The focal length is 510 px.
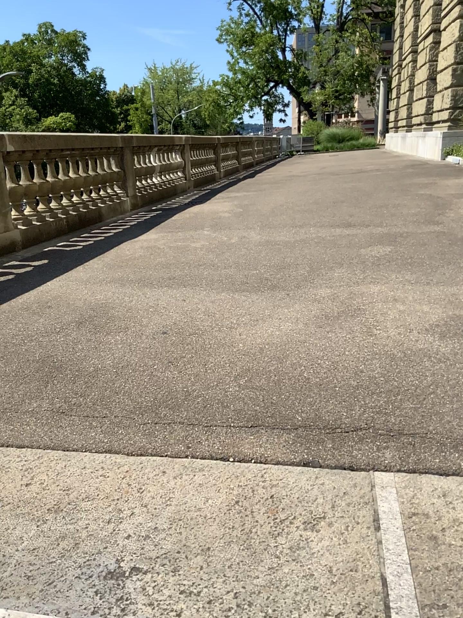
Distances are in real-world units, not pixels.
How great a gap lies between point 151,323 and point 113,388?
77cm

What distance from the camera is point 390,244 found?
14.1 ft

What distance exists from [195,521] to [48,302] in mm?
2321

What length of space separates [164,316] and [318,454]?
60.9 inches

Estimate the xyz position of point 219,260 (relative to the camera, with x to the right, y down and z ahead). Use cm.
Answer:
(-9, -33, 413)

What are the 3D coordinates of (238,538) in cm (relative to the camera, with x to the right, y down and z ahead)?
(2, 57, 124)

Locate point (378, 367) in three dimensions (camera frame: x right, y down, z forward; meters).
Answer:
(0.61, 0.27, 2.11)

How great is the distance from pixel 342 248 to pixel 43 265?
8.34 ft

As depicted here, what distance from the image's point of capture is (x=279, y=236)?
493cm

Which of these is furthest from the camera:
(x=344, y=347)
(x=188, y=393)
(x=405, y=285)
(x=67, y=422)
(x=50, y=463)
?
(x=405, y=285)

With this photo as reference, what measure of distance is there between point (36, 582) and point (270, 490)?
2.00 ft

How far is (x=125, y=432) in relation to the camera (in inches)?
67.8

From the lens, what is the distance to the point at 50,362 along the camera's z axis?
234cm

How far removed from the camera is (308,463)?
1505mm

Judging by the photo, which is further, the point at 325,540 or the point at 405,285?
the point at 405,285

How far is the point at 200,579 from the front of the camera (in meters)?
1.13

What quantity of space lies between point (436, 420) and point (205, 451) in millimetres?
763

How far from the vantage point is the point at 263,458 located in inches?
60.6

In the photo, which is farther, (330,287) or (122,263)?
(122,263)

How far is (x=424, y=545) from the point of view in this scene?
3.88 feet

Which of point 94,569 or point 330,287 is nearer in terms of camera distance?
point 94,569

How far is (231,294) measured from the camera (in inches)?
126

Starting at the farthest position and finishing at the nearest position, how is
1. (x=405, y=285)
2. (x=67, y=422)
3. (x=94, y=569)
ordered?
1. (x=405, y=285)
2. (x=67, y=422)
3. (x=94, y=569)
